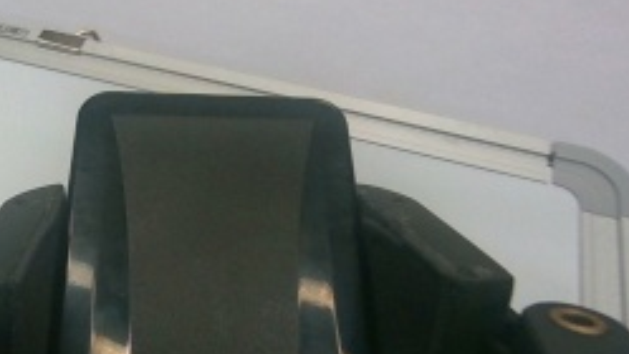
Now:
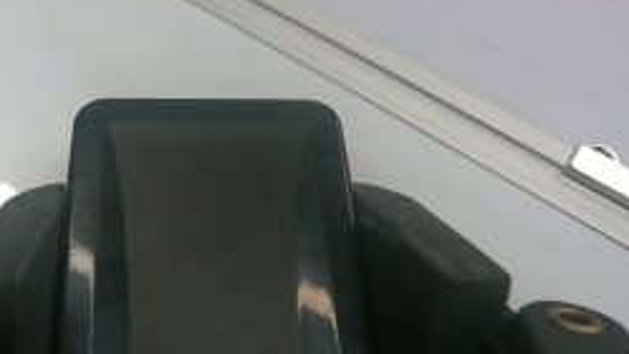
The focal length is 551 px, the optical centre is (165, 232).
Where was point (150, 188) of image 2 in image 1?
moved
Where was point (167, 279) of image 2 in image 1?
moved
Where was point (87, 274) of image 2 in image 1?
moved
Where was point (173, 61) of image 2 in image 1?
out of view
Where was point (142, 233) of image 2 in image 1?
moved
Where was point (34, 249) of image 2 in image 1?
on the gripper
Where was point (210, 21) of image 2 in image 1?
out of view
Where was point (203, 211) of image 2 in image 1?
moved
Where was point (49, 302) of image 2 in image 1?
on the gripper
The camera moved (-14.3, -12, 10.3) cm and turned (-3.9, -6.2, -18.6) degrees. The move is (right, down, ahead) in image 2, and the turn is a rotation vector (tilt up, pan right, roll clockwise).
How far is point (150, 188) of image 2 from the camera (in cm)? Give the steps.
Match in image 1: it moved, so can't triangulate
Depth by eye ≈ 9.0 cm
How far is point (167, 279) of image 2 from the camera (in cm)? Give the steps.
Match in image 1: it moved, so can't triangulate
Depth by eye ≈ 8.2 cm
